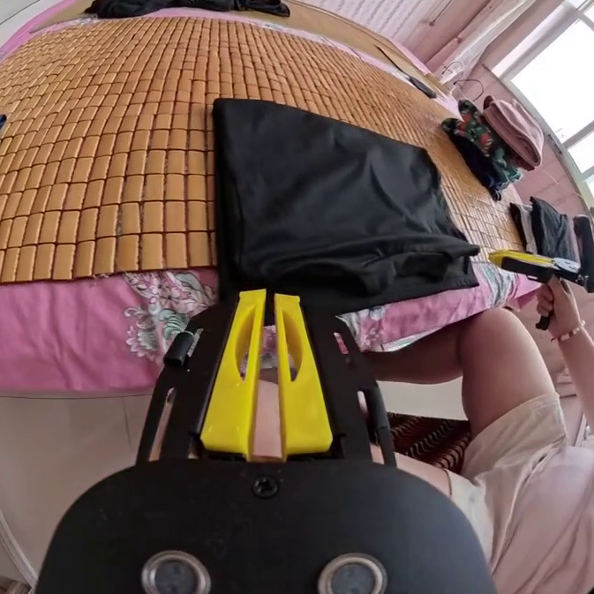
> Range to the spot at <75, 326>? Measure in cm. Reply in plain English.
The camera is separated from the spot at <75, 326> by 22.5 cm.
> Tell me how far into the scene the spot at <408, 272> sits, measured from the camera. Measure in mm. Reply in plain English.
The distance from the camera to the spot at <408, 272> is 440 mm.
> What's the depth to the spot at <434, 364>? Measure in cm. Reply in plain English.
In camera coordinates, the spot at <434, 364> has a depth of 77.7 cm.
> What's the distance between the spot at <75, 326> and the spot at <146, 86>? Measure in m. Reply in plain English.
The Euclidean distance from the spot at <75, 326> to the spot at <146, 86> measures 0.491 m.
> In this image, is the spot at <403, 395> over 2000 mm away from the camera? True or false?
False
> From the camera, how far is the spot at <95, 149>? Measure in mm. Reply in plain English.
The estimated depth of the spot at <95, 149> from the camera is 272 mm.
